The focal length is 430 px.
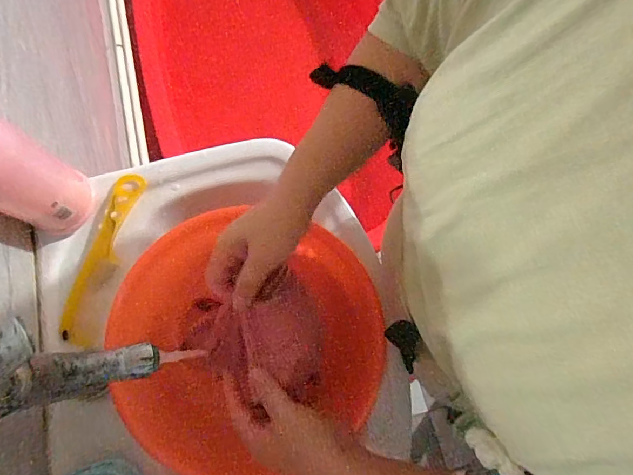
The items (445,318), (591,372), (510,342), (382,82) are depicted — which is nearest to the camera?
(591,372)

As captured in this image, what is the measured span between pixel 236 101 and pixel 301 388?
1.41m

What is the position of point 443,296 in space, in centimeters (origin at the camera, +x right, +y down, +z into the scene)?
(8.0, 3.7, 28.1)

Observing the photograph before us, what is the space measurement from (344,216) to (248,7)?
1.35 metres

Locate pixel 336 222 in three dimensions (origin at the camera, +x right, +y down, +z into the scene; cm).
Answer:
(2.3, -1.9, 52.8)

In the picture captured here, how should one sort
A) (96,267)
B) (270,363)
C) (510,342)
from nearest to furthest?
1. (510,342)
2. (270,363)
3. (96,267)

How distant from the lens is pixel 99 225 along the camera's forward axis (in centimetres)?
51.3

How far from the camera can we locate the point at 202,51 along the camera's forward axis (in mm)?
1476

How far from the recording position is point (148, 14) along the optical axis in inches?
52.14

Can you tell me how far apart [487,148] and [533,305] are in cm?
8.4

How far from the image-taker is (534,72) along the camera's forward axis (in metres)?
0.21

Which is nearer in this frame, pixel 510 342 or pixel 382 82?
pixel 510 342

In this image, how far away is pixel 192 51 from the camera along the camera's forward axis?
4.791ft

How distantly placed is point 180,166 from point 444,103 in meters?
0.37

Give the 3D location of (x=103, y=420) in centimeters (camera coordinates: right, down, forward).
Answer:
(-22.2, 18.9, 44.5)

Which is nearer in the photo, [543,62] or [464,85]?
[543,62]

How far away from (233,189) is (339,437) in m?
0.31

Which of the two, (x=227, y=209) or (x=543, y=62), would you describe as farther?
(x=227, y=209)

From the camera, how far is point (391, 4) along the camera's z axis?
356 millimetres

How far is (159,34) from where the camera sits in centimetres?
139.2

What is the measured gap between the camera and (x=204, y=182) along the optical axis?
54.0cm

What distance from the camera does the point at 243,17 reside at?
154.5cm

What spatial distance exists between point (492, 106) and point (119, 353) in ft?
1.12
